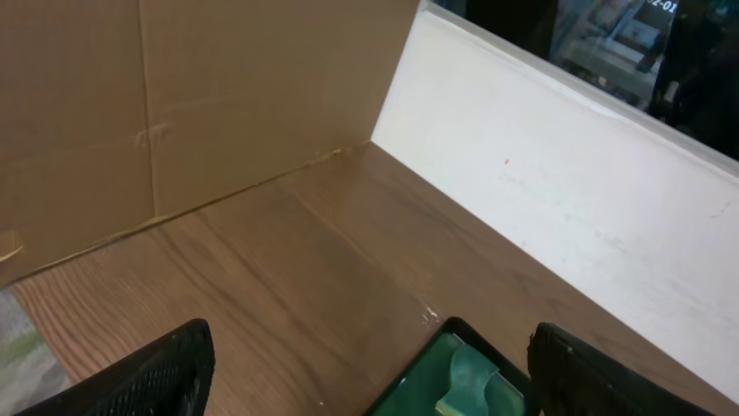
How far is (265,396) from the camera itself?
1.609 feet

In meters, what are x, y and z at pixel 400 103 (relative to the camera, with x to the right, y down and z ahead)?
(0.071, -0.270, 0.967)

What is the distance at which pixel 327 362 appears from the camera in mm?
551

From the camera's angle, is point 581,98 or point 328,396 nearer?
point 328,396

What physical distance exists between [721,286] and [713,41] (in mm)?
438

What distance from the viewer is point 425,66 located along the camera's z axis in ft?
2.906

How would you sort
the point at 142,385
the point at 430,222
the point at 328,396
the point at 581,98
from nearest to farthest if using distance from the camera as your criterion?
1. the point at 142,385
2. the point at 328,396
3. the point at 581,98
4. the point at 430,222

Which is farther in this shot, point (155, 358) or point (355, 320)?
point (355, 320)

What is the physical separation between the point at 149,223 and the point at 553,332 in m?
0.684

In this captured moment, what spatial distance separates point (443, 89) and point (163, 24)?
0.607 metres

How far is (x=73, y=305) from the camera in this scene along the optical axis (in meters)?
0.502

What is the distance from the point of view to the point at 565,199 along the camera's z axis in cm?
80.6

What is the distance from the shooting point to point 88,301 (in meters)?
0.512

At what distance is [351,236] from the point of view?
0.766 metres

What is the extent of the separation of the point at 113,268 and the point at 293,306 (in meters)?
0.275

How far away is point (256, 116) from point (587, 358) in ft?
2.199

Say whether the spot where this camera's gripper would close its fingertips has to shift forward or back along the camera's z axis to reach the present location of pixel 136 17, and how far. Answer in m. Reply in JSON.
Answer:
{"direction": "forward", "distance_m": 0.323}

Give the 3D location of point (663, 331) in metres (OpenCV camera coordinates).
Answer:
(0.613, 0.259, 0.782)

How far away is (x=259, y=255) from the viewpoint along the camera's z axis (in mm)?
658

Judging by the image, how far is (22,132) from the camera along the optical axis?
404mm

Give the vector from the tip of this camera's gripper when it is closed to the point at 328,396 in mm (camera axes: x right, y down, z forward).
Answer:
(-60, 227, 420)

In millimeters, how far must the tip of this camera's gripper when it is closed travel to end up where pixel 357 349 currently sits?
521

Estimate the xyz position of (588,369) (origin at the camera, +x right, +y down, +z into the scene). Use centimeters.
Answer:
(4.1, 3.1, 7.1)

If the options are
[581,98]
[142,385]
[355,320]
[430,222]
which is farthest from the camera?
[430,222]

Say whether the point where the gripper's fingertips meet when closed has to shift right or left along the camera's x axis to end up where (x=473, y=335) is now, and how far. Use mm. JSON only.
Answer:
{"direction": "right", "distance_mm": 171}

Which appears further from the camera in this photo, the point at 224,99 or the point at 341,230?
the point at 341,230

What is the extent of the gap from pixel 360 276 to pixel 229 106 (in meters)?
0.368
